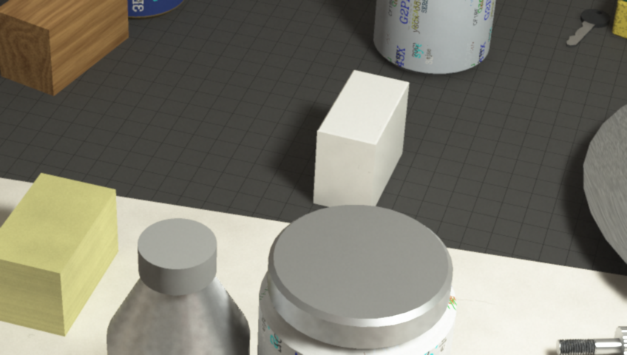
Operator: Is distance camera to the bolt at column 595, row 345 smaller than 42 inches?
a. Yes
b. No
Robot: a.
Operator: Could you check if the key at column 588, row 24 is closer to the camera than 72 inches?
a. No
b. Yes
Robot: b.
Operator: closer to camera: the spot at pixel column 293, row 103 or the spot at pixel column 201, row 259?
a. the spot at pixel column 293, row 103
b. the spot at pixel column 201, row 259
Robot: b.
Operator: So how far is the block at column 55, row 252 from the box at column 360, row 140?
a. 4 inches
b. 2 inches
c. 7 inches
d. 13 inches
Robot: c.
